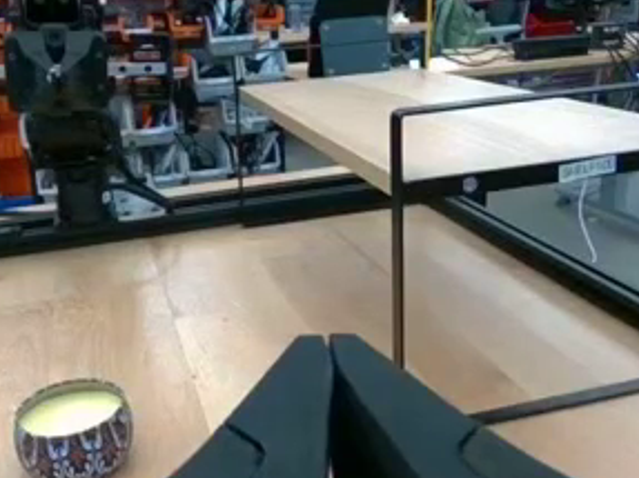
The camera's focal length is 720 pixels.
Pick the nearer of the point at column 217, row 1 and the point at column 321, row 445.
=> The point at column 321, row 445.
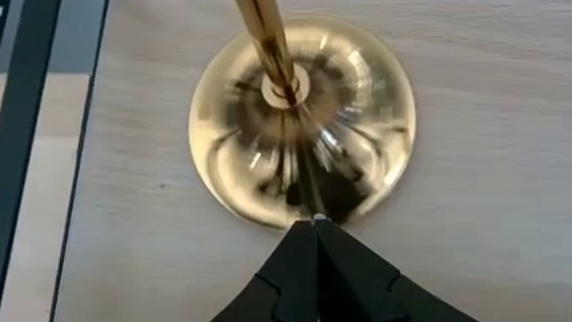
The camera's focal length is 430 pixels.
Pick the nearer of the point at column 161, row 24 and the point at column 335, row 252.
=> The point at column 335, row 252.
